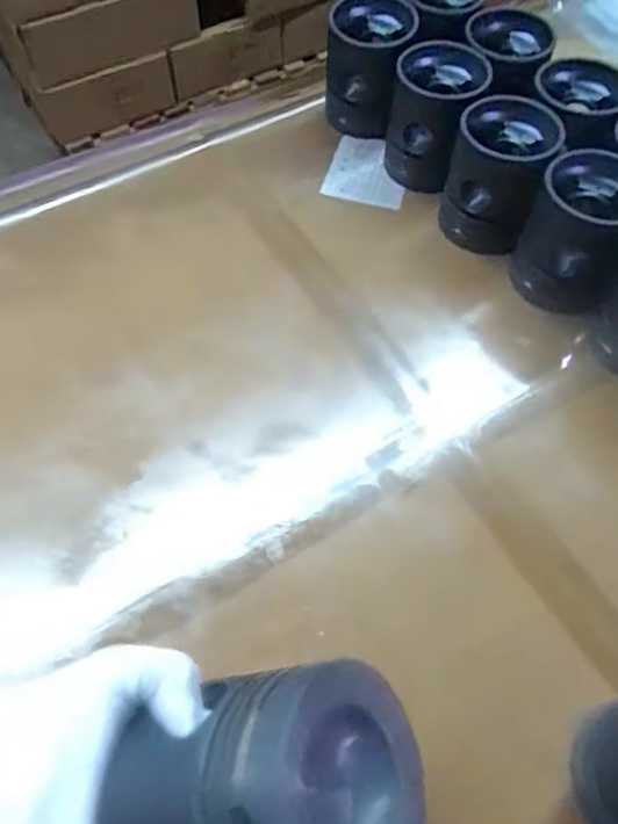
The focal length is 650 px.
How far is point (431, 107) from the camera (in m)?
0.627
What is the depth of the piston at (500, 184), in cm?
62.5
